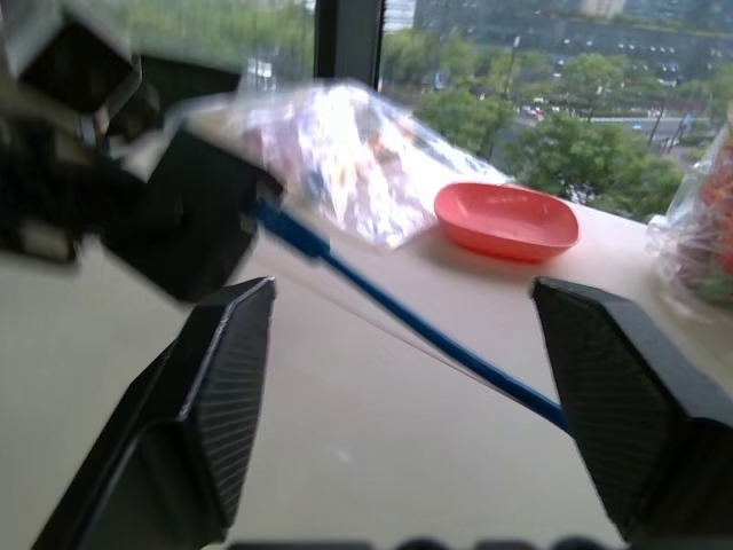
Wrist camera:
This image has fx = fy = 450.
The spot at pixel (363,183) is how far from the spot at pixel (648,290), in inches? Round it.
About 12 in, straight-line.
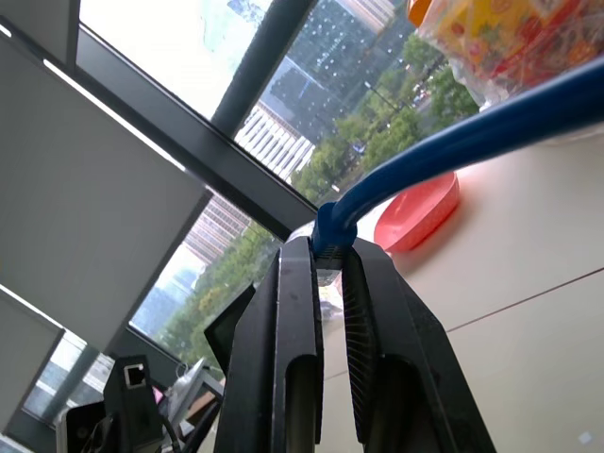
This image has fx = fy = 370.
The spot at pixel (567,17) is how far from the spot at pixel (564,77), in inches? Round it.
About 13 in, straight-line.
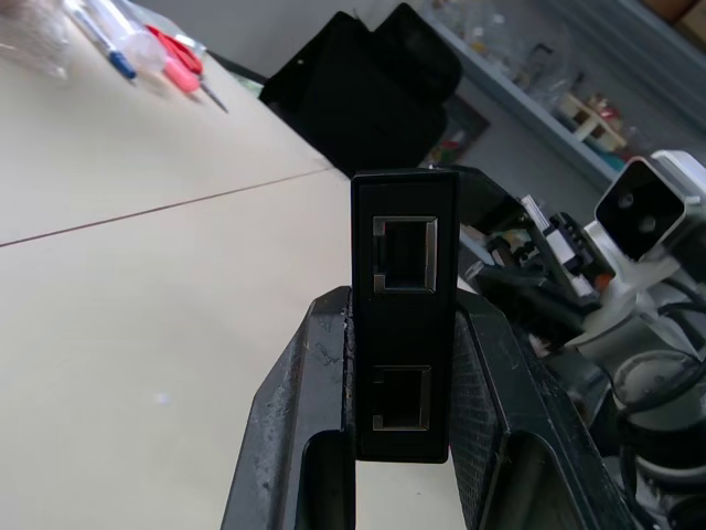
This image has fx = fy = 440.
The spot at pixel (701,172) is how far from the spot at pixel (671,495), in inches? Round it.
About 9 in, straight-line.
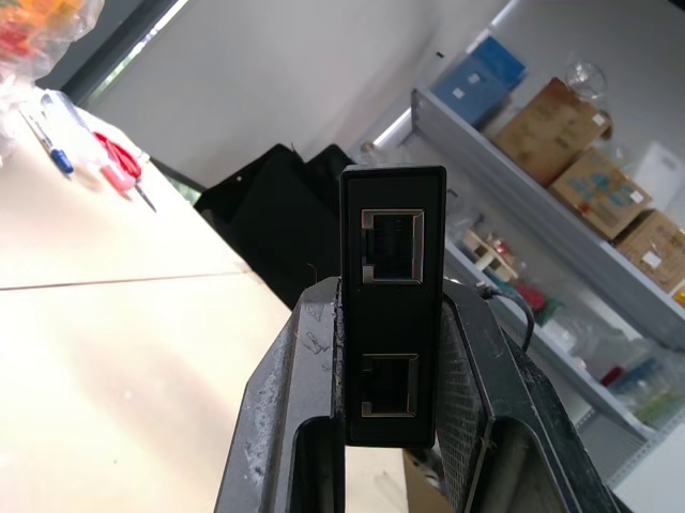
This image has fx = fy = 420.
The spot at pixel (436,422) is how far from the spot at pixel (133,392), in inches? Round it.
About 9 in, straight-line.
